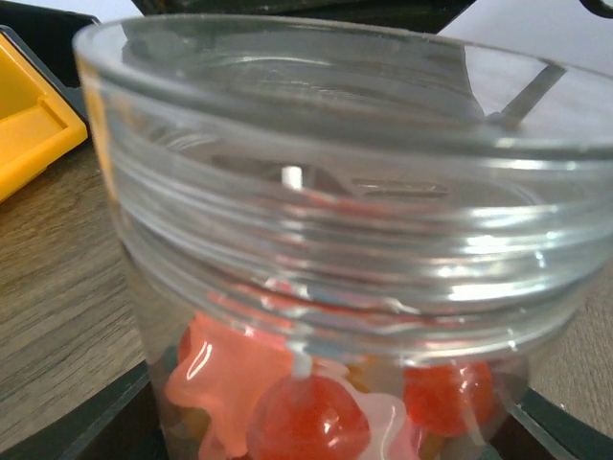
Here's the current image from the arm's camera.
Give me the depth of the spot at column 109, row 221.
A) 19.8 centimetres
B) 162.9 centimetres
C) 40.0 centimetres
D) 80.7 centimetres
A

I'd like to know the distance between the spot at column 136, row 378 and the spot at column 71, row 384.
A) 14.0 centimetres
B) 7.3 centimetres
B

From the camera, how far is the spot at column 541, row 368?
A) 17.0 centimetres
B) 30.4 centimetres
A

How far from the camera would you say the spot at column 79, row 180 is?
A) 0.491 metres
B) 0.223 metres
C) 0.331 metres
B

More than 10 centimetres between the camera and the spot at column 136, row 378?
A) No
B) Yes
A

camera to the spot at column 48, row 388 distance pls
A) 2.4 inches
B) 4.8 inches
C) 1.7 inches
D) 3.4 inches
B

